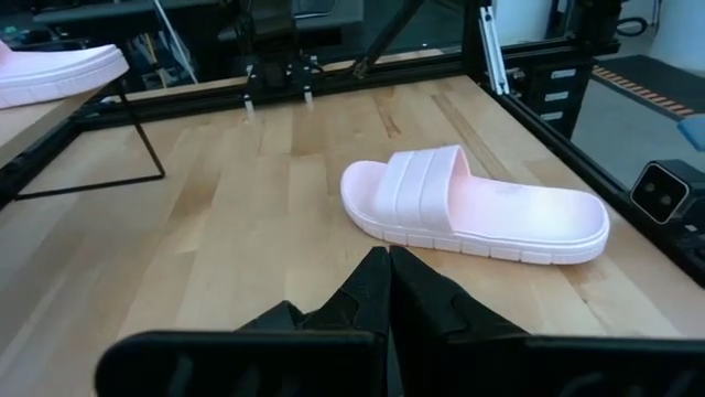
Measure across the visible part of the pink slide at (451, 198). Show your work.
Real size ≈ 24.9 cm
Edge pixels: (340, 182), (609, 221)
Size in the image = √((609 − 340)² + (221 − 182)²) = 272 px
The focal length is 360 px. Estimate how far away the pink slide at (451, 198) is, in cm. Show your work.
Depth = focal length × real size ÷ size in the image = 360 × 24.9 ÷ 272 = 33.0 cm
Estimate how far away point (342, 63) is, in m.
0.77
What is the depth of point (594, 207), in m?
0.31
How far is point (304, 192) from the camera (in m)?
0.44
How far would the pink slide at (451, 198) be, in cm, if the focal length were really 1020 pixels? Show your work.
Depth = focal length × real size ÷ size in the image = 1020 × 24.9 ÷ 272 = 93.4 cm
